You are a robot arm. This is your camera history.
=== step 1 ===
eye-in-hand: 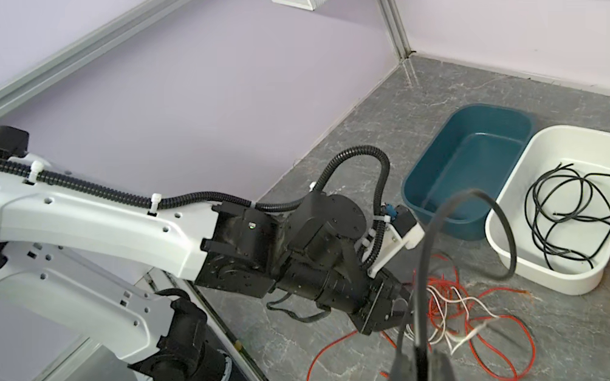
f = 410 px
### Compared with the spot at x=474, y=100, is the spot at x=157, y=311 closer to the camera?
yes

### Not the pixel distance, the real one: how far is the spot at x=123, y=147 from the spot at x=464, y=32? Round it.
Just about 29 inches.

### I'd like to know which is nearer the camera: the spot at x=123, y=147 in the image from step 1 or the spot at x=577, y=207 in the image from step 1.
The spot at x=577, y=207 in the image from step 1 is nearer.

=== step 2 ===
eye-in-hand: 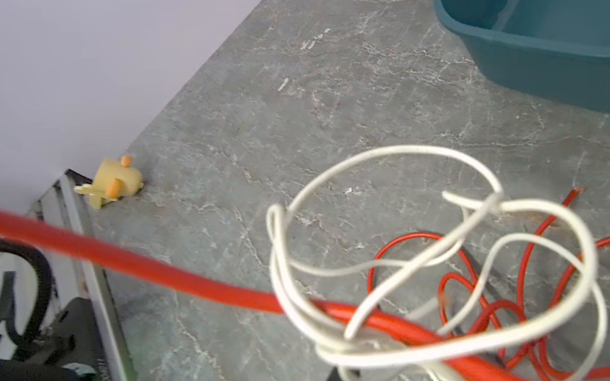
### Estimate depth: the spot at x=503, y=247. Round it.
The camera is 8 inches from the spot at x=503, y=247.

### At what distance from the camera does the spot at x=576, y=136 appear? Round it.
8 inches from the camera.

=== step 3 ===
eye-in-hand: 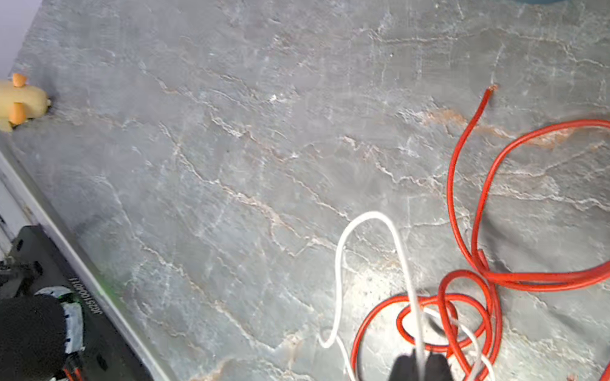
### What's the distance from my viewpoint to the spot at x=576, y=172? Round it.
The camera is 7 inches from the spot at x=576, y=172.

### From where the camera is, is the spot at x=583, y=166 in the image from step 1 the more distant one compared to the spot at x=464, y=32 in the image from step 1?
no

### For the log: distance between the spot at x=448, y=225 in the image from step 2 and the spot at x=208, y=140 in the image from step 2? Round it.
~11 inches

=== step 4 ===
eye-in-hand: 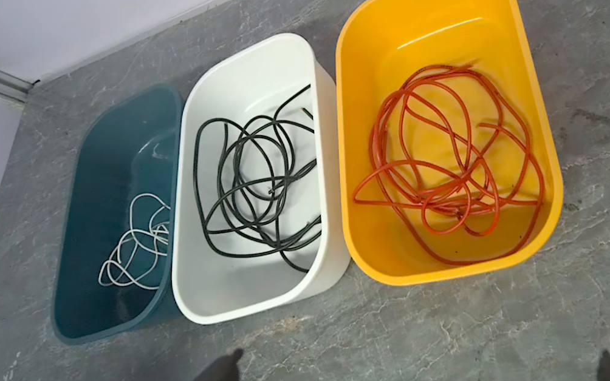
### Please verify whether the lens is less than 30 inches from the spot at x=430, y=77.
yes

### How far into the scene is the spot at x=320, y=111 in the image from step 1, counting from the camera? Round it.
That's 40 inches.

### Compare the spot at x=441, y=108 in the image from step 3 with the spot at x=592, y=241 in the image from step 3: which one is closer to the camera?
The spot at x=592, y=241 in the image from step 3 is nearer.

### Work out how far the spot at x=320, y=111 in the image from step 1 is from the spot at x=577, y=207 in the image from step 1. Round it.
Roughly 25 inches.

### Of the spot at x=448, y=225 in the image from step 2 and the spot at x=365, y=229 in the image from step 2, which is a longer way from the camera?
the spot at x=365, y=229 in the image from step 2

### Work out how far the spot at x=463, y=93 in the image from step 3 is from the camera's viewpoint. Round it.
The spot at x=463, y=93 in the image from step 3 sits about 8 inches away.

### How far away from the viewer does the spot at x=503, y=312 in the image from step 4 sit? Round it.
Estimated at 12 inches.

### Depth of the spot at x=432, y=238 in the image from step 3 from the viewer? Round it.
Maybe 9 inches.

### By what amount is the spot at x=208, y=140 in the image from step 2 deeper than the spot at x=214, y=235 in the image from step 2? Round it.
My estimate is 3 inches.

